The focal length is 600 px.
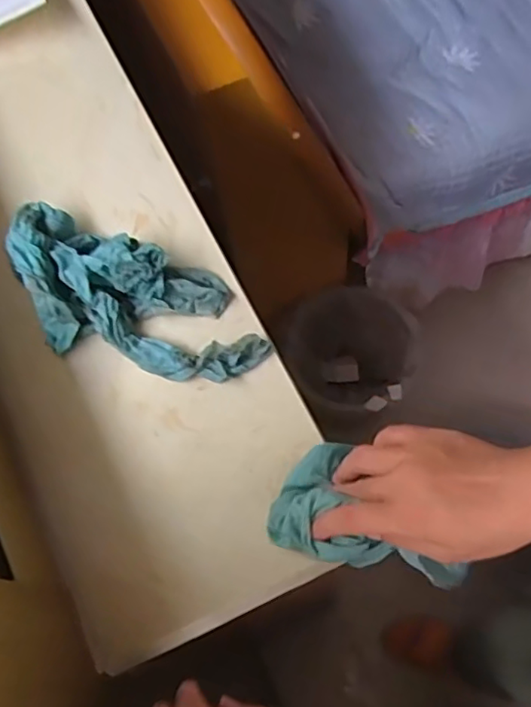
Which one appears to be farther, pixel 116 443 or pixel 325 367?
pixel 325 367

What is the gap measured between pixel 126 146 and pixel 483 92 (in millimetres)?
909

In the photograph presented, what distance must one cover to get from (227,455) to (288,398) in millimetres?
67

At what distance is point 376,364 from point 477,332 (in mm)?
283

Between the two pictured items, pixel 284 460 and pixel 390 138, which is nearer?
pixel 284 460

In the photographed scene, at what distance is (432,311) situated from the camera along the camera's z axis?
1.474 meters

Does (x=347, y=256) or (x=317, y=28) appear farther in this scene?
(x=317, y=28)

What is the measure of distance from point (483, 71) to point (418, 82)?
0.130 m

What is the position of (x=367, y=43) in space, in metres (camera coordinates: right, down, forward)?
(0.213, -0.608, 1.330)

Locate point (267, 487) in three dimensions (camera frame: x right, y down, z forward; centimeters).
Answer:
(0.2, 10.7, 45.3)

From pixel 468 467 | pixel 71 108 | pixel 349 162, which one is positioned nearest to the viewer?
pixel 468 467

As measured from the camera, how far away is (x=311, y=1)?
1386 millimetres

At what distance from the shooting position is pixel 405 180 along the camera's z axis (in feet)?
4.012

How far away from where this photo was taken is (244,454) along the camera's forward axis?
0.464 m

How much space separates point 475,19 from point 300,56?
382 mm

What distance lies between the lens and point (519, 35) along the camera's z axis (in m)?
1.321

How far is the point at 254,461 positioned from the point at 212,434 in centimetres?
4.0

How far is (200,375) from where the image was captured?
0.486 meters

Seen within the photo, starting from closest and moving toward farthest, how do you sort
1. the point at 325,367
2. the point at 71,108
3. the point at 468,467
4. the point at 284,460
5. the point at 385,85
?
the point at 468,467
the point at 284,460
the point at 71,108
the point at 385,85
the point at 325,367

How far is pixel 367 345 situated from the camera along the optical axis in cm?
142.8

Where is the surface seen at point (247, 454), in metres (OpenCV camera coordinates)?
(-0.014, 0.083, 0.463)

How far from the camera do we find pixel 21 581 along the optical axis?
364 mm

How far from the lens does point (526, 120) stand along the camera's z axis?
48.44 inches
